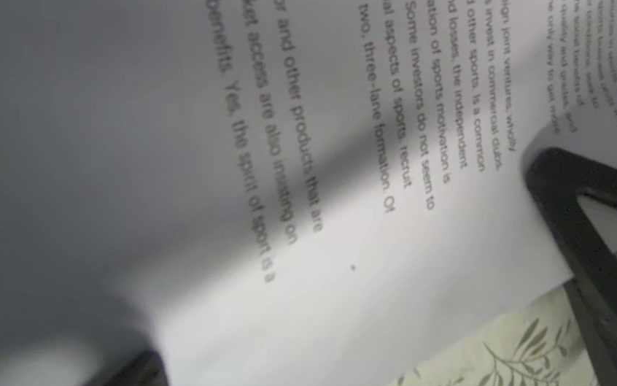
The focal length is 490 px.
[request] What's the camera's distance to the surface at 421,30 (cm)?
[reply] 11.2 centimeters
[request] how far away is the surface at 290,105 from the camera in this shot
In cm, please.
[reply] 10.5 centimeters
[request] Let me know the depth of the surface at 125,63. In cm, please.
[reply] 9.0 centimeters
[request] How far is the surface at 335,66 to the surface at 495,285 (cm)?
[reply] 8.9 centimeters
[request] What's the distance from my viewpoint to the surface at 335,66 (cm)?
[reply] 10.6 centimeters
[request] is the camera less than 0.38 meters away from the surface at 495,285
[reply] yes
